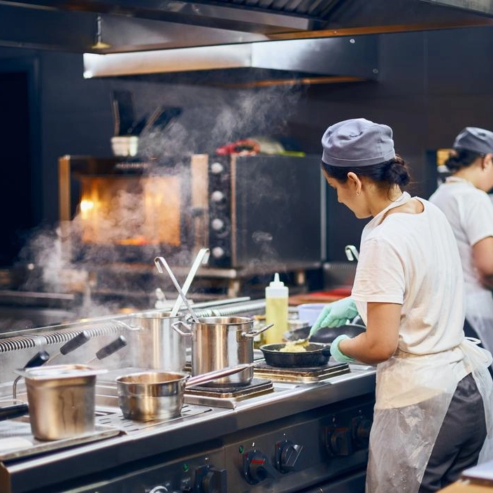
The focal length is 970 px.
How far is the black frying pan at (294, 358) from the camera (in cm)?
319.9
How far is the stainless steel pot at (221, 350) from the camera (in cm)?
297.3
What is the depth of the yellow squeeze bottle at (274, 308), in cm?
365.8
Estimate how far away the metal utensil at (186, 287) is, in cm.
328.1
